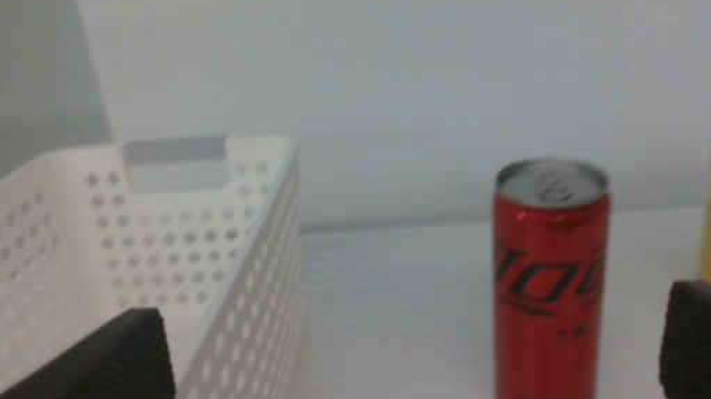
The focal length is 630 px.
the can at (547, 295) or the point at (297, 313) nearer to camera the can at (547, 295)
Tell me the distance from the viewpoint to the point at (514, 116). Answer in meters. around 0.573 meters
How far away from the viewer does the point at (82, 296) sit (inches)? around 18.0 inches
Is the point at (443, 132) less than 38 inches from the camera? yes
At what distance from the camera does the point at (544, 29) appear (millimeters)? around 535 millimeters
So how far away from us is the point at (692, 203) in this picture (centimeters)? around 59.9 centimeters
